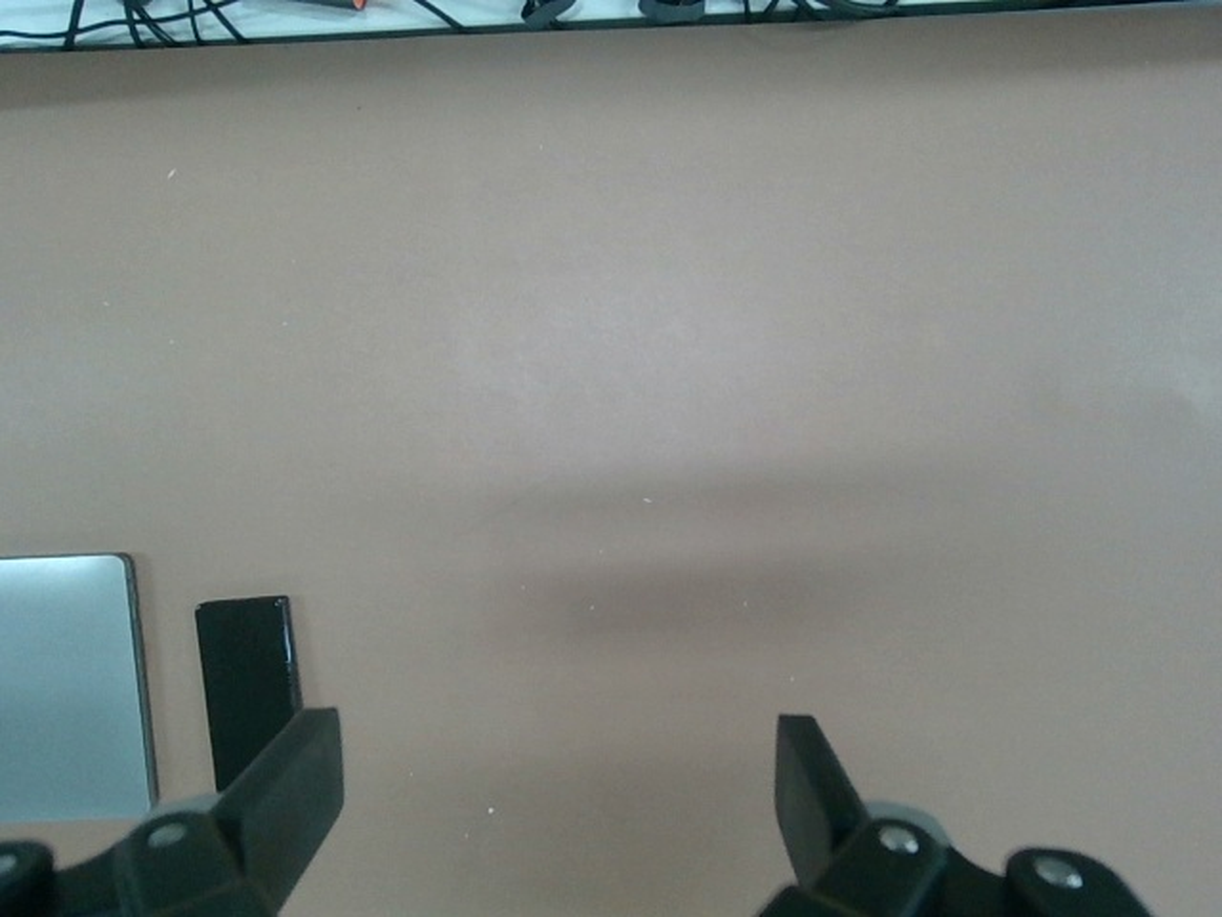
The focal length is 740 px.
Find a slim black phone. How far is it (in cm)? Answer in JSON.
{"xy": [249, 658], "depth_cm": 57.2}
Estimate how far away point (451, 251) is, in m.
0.553
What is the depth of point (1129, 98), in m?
0.531
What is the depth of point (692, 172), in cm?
54.4
